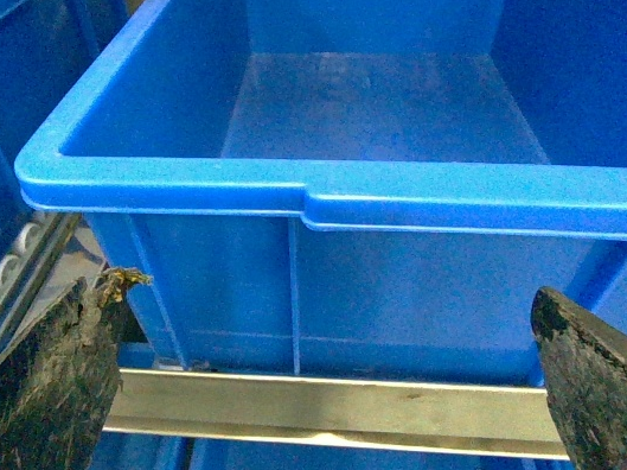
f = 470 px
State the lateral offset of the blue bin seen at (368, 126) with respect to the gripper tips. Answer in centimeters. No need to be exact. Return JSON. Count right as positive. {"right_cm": 7}
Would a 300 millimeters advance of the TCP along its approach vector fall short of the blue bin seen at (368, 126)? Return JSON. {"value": true}
